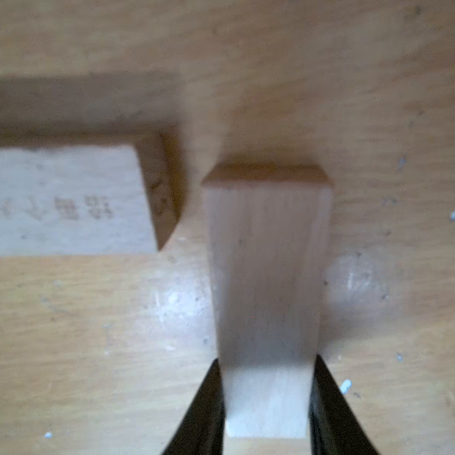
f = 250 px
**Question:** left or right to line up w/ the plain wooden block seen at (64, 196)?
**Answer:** Left!

